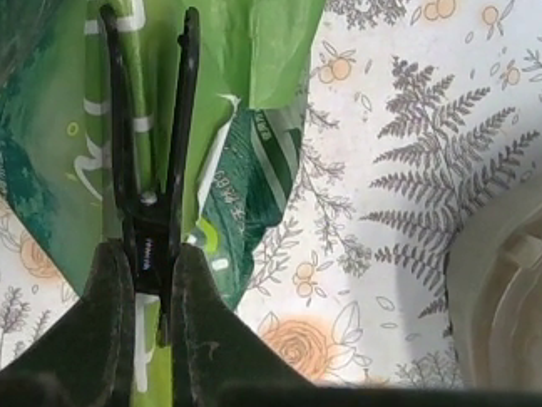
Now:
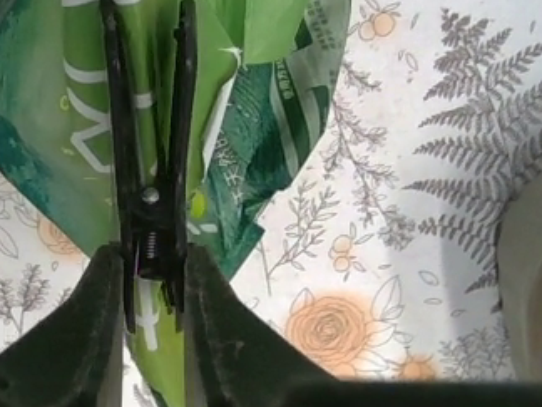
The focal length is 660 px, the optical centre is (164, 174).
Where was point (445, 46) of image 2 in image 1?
[396, 89]
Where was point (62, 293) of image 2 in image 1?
[43, 313]
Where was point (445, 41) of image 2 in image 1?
[396, 84]
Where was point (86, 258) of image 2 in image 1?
[65, 282]
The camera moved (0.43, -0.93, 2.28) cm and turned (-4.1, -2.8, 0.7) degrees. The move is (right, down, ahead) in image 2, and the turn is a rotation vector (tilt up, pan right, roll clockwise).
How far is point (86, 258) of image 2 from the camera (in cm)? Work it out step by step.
Same point in image 1: (65, 282)
Lens distortion: small
Without the rotation = (65, 282) rotated by (4.1, 2.8, -0.7) degrees = (100, 234)
Disparity in y = 234 - 258 = -24 px
Pixels from centre = 234 - 174 = 60 px
Depth = (focal length * move down - pixels from centre * move ahead) / disparity = (660 * (-0.93) - 60 * 2.28) / (-24) = (-613.8 - 136.8) / (-24) = -750.6 / (-24) = 31.3 cm
